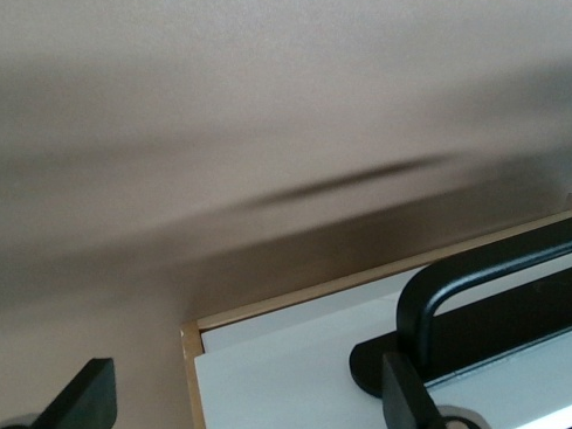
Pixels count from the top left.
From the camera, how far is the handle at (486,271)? About 18.4 cm
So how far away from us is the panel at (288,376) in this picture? About 23.8 cm
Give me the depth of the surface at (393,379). About 13.6 cm
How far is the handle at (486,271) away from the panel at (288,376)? About 11.4 cm
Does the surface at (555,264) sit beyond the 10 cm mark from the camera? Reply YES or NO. YES
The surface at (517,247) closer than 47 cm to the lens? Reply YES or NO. YES
